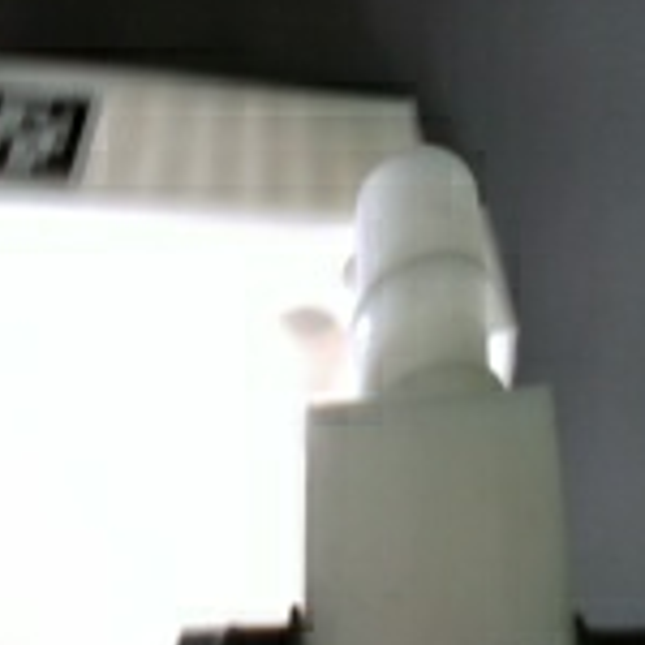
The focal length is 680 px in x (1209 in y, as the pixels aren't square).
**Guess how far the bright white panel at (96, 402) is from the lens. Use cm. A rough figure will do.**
Relative to the camera, the bright white panel at (96, 402) sits at a depth of 19 centimeters.

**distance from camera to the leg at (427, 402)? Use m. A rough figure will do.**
The leg at (427, 402) has a depth from the camera of 0.08 meters.

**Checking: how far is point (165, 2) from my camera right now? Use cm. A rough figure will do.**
The camera is separated from point (165, 2) by 15 centimeters.

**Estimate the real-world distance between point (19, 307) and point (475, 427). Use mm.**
From point (19, 307) to point (475, 427) it is 135 millimeters.

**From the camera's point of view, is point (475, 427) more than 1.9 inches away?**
yes

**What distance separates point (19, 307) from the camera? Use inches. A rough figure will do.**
From where the picture was taken, point (19, 307) is about 7 inches away.

